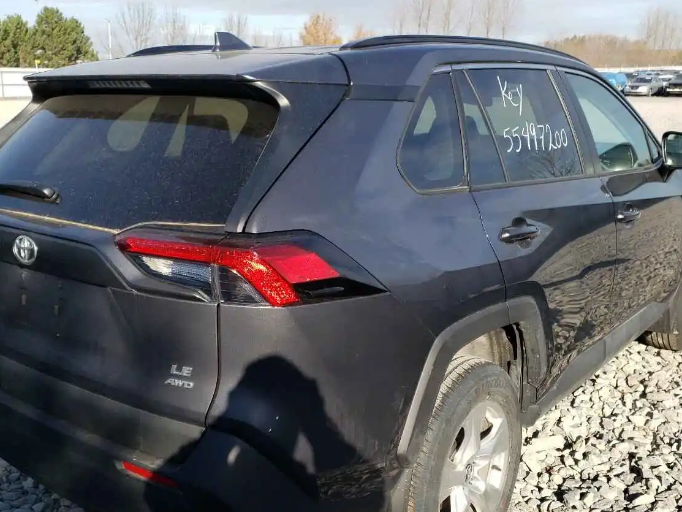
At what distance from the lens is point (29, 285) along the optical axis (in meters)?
2.35

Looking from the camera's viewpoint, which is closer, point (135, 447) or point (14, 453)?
point (135, 447)

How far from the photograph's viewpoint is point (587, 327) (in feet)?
11.5

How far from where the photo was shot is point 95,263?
2.12m

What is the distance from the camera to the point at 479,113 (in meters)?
2.94

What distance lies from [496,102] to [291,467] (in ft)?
5.81

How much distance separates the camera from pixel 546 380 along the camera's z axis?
10.5 ft

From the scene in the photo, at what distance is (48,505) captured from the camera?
312 cm

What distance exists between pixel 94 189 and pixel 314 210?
29.2 inches

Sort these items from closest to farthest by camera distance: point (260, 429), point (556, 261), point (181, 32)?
1. point (260, 429)
2. point (556, 261)
3. point (181, 32)

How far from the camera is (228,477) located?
198 cm

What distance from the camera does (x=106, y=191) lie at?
229 cm

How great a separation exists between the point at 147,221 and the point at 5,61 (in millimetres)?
69609

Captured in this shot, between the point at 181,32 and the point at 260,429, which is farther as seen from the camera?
the point at 181,32

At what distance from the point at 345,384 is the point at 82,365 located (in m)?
0.81

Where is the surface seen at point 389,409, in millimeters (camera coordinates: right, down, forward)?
(146, 466, 2259)

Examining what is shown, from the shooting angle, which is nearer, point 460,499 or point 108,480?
point 108,480

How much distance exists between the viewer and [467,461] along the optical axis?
2724mm

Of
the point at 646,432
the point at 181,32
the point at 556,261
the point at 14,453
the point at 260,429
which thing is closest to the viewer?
the point at 260,429

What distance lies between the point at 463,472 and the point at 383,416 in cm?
62

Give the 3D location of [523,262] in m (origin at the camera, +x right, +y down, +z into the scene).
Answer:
(0.68, 0.02, 2.83)

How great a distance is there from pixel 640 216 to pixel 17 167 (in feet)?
9.72

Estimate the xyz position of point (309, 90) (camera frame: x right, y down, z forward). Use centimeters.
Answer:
(-10, -50, 226)
